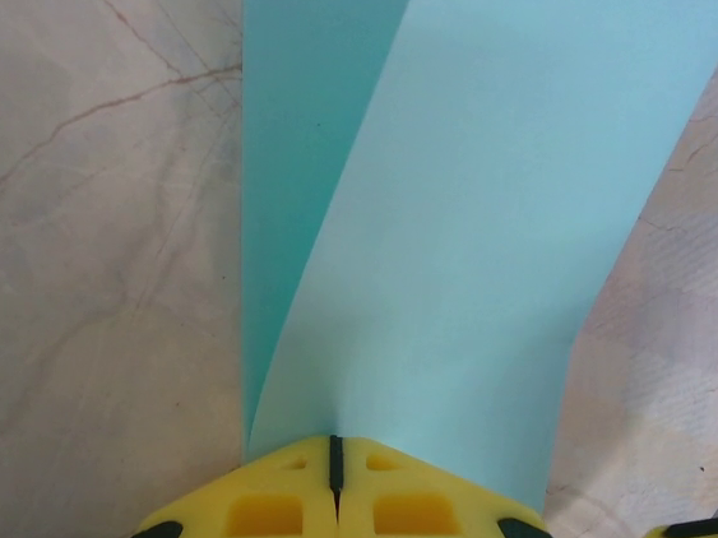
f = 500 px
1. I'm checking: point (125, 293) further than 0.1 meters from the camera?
No
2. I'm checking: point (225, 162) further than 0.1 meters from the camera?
No
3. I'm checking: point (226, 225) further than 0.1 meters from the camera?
No
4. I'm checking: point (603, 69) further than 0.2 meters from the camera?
No
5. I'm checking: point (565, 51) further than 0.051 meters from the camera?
Yes
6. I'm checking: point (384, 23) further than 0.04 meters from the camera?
Yes
